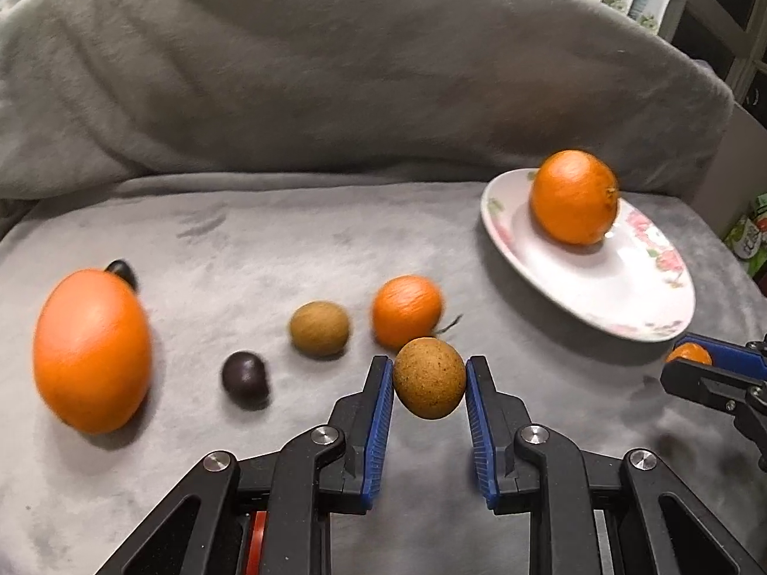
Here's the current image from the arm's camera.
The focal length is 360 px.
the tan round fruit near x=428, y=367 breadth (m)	0.023
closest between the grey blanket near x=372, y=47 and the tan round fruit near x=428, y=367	tan round fruit
